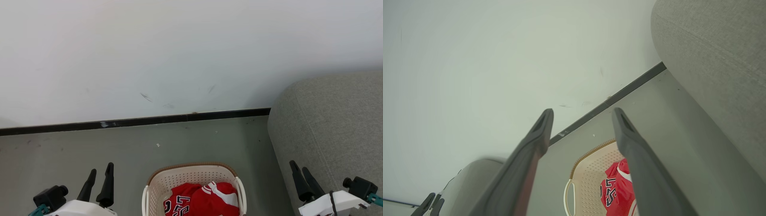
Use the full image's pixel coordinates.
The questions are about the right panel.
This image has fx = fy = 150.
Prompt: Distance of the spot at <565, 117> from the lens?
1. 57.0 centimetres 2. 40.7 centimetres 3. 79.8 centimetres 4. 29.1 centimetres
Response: 3. 79.8 centimetres

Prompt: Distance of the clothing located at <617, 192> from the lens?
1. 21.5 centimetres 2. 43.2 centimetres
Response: 2. 43.2 centimetres

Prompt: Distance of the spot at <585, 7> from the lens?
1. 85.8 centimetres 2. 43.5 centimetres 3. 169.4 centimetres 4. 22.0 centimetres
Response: 2. 43.5 centimetres

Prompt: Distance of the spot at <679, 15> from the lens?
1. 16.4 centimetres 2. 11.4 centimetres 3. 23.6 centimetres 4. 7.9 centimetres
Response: 3. 23.6 centimetres

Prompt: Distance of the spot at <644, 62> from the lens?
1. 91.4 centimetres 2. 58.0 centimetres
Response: 2. 58.0 centimetres

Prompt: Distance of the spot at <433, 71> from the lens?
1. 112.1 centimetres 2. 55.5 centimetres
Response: 2. 55.5 centimetres

